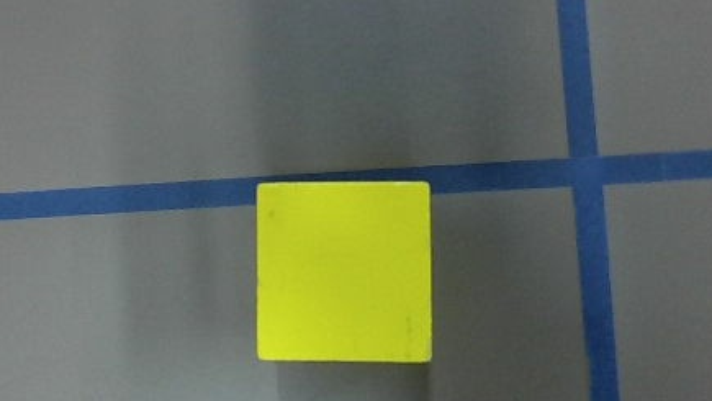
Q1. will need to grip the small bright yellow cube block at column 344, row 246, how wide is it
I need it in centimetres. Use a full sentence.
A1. In reality, the small bright yellow cube block at column 344, row 246 is 4.9 cm wide.

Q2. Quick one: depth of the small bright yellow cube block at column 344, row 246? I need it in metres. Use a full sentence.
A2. Along the camera's viewing axis, the small bright yellow cube block at column 344, row 246 is 0.217 m out.

